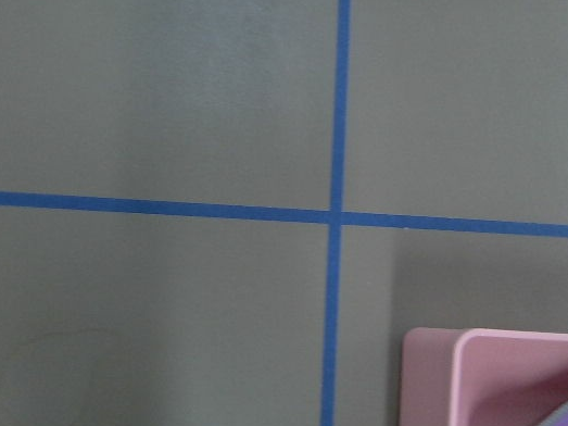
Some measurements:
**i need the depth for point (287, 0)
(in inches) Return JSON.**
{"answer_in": 15.8}

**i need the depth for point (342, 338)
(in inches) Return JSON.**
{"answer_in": 14.9}

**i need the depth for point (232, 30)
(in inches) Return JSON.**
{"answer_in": 15.5}

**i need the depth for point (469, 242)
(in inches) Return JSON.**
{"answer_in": 15.8}

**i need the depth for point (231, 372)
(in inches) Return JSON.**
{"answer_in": 14.3}

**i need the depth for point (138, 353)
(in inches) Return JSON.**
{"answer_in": 14.0}

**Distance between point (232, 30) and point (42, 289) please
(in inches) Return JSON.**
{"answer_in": 9.5}

